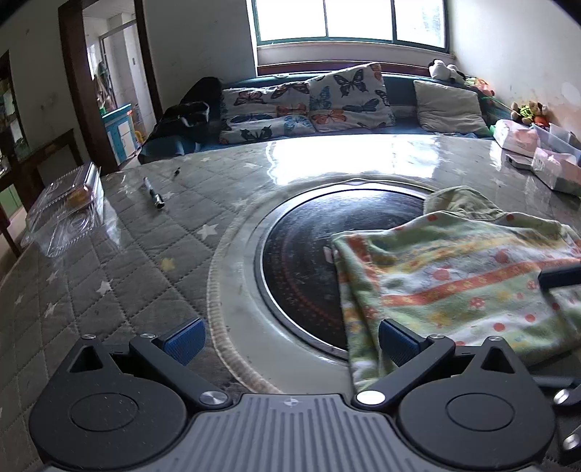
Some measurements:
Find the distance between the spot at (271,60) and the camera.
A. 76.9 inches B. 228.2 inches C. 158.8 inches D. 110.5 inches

A

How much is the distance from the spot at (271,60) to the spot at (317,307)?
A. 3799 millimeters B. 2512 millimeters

B

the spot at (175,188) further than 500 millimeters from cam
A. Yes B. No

B

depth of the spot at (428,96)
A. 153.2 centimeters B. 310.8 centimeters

A

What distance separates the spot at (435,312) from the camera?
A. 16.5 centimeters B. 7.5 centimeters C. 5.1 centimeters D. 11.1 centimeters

A

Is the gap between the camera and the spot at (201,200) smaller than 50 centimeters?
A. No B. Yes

B

